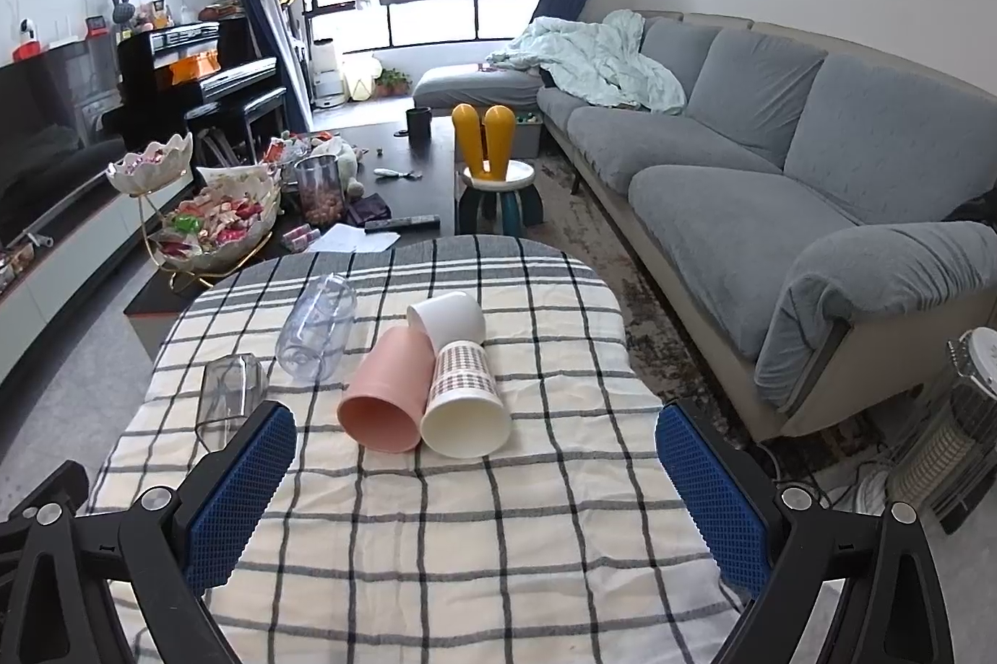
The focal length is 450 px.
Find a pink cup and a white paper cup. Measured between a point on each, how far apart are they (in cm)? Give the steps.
Pink cup: pixel (386, 425), depth ≈ 36.9 cm
White paper cup: pixel (451, 317), depth ≈ 43.0 cm
Difference across the image ≈ 10.5 cm
Depth difference = 43.0 - 36.9 = 6.1 cm
Total distance = sqrt(difference across the image^2 + depth difference^2) = sqrt(10.5^2 + 6.1^2) = 12.1 cm
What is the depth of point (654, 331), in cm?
118.1
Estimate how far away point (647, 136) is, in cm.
135.6
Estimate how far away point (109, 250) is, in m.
1.44
